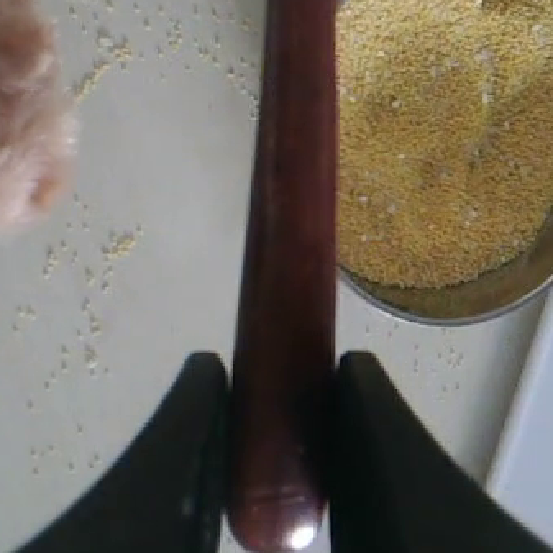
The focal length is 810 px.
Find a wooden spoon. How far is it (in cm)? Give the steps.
Pixel: (284, 322)
Opposite edges: (251, 192), (334, 197)
Size in the image = √((334 - 251)² + (197 - 192)²) = 83 px
True size ≈ 1.2 cm
Depth = focal length × true size / size in the image = 810 × 1.2 / 83 = 11.7 cm
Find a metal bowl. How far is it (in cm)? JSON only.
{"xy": [519, 281], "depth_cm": 30.5}
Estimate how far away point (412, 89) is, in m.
0.30
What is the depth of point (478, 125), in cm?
31.0
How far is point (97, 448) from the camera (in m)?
0.32
